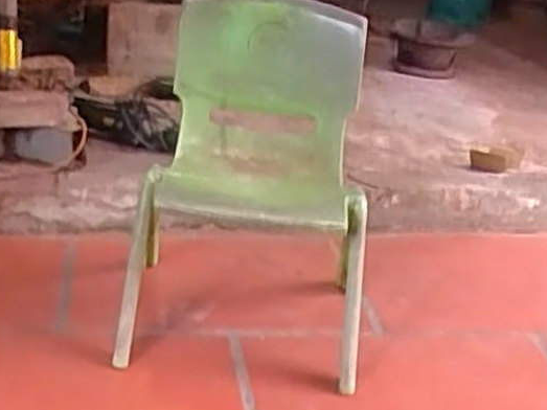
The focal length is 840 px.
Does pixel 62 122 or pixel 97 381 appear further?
pixel 62 122

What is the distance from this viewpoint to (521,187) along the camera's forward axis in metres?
1.841

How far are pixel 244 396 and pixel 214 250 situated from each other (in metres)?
0.435

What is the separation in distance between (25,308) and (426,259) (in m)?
0.770

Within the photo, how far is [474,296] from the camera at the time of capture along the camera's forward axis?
1.575 m

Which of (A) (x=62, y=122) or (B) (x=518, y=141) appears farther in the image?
(B) (x=518, y=141)

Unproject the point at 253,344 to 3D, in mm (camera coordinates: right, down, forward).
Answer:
(-31, 217, 1300)

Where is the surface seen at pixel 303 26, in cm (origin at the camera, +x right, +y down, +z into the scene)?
(4.7, -27.9, 130.9)

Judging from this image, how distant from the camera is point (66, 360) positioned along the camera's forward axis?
122.5 cm

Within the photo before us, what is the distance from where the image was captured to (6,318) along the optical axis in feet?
4.468

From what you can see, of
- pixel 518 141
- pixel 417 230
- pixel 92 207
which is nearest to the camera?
pixel 92 207

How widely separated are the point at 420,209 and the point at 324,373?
0.621 metres

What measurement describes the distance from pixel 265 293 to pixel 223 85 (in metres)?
0.374

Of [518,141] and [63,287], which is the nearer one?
[63,287]

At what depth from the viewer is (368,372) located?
1310mm

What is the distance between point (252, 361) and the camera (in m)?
1.258

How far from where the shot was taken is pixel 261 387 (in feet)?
3.970

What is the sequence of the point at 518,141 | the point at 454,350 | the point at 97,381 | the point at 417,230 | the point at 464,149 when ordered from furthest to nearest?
the point at 518,141 → the point at 464,149 → the point at 417,230 → the point at 454,350 → the point at 97,381

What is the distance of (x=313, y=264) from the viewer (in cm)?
156.4

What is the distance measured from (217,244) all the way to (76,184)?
11.18 inches

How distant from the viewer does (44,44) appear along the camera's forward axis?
8.158ft

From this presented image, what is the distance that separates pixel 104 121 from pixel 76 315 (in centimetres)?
59.3

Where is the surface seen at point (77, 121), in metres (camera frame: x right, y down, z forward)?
(-0.386, -0.164, 1.642)
